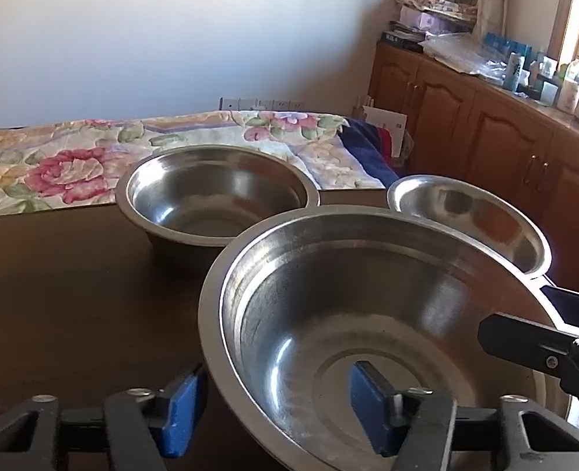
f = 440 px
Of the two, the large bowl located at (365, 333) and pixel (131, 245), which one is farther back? pixel (131, 245)
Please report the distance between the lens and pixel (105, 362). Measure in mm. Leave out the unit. 207
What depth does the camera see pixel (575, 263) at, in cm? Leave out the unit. 112.8
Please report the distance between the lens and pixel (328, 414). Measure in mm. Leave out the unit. 178
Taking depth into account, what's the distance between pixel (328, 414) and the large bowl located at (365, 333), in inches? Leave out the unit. 2.0
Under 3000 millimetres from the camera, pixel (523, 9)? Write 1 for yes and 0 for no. 1
